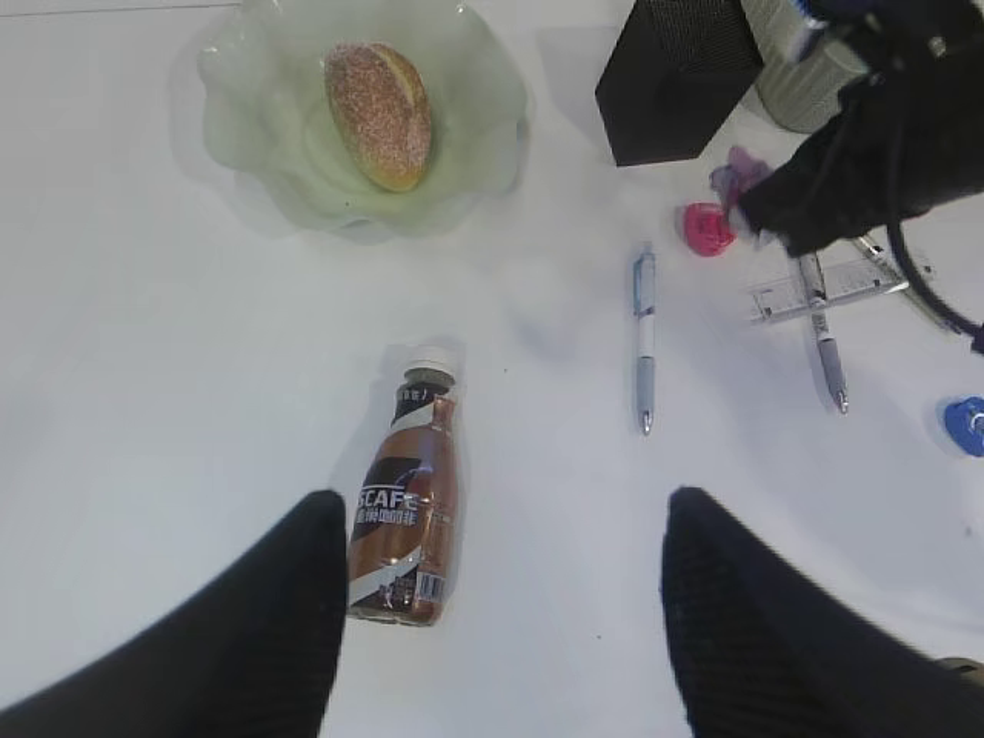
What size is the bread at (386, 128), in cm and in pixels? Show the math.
True size ~ 10.1 cm
Edges: (362, 43), (404, 191)
Size in the image = sqrt((404 - 362)**2 + (191 - 43)**2) = 154 px
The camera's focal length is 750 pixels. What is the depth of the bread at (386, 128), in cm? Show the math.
Distance from the camera = focal length * true size / size in the image = 750 * 10.1 / 154 = 49.2 cm
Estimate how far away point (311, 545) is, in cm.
9.8
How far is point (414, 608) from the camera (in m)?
0.40
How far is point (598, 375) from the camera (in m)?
0.53
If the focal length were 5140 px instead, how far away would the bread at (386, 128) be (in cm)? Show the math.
Distance from the camera = focal length * true size / size in the image = 5140 * 10.1 / 154 = 337.1 cm
